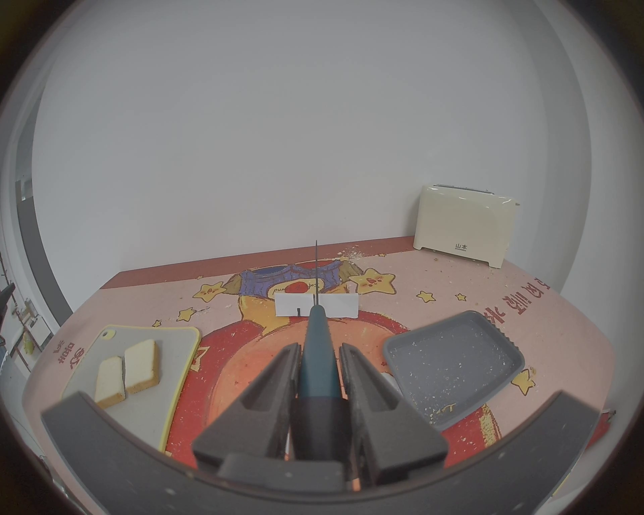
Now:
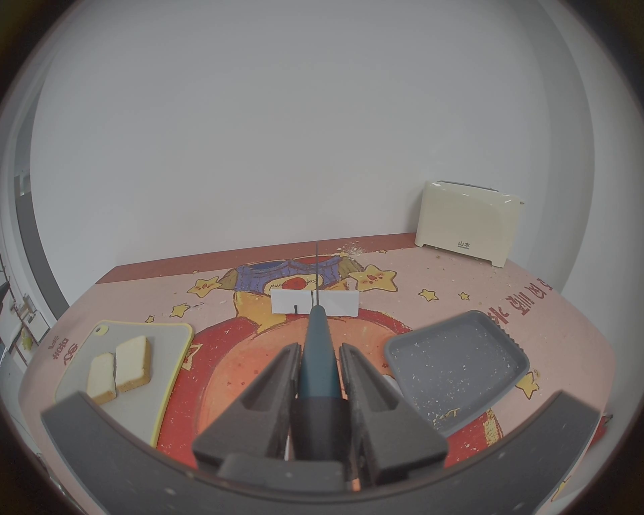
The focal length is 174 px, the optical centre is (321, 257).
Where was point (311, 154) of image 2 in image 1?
[311, 162]
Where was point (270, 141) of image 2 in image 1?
[271, 150]
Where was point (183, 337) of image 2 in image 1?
[190, 340]
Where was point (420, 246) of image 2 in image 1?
[418, 249]
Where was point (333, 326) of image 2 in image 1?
[334, 327]
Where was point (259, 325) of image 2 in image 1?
[263, 327]
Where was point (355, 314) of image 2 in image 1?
[355, 315]
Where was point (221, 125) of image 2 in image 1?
[223, 134]
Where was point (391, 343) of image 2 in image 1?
[389, 343]
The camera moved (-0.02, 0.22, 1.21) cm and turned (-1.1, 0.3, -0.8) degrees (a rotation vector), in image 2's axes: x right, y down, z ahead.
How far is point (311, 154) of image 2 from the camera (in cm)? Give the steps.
Same point in image 1: (311, 162)
Lens distortion: too large to triangulate
Estimated depth ≈ 35.8 cm
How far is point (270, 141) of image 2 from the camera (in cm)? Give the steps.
Same point in image 1: (271, 150)
Lens distortion: too large to triangulate
Estimated depth ≈ 33.2 cm
